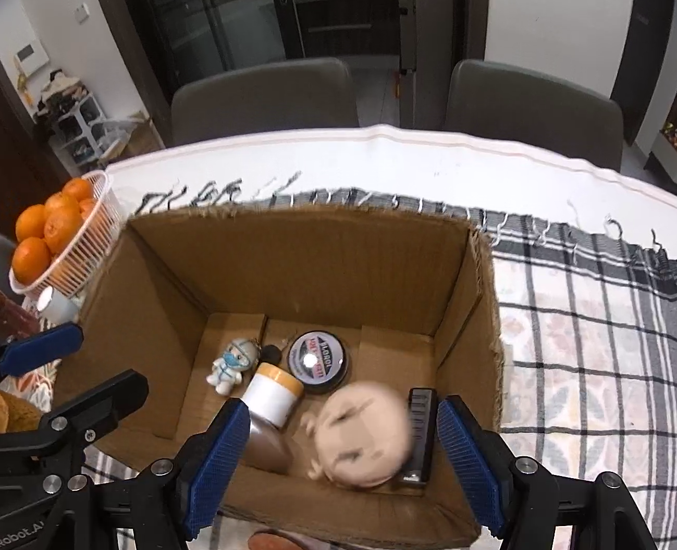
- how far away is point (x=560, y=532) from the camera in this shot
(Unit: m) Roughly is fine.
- 0.15 m.
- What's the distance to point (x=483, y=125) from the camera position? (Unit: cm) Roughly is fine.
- 48 cm.
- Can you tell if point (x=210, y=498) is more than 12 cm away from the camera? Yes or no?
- No.
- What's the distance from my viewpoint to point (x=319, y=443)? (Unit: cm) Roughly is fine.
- 19 cm.
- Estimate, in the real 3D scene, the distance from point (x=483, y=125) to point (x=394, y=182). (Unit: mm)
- 238 mm.
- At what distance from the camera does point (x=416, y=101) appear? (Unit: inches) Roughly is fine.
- 55 in.
